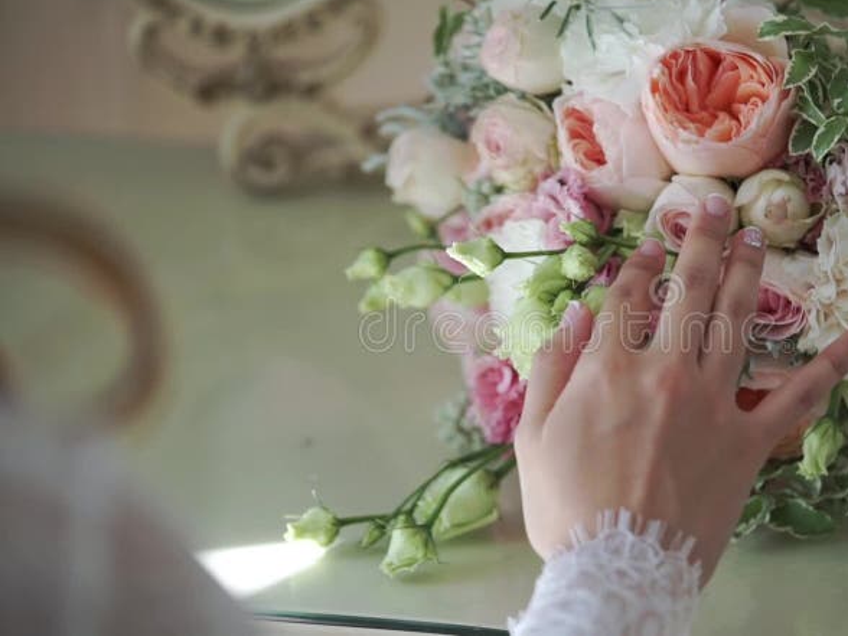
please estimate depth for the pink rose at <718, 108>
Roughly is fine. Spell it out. eighty-eight centimetres
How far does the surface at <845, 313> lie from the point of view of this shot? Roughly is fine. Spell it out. eighty-seven centimetres
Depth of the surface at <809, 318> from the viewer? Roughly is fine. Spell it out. eighty-eight centimetres
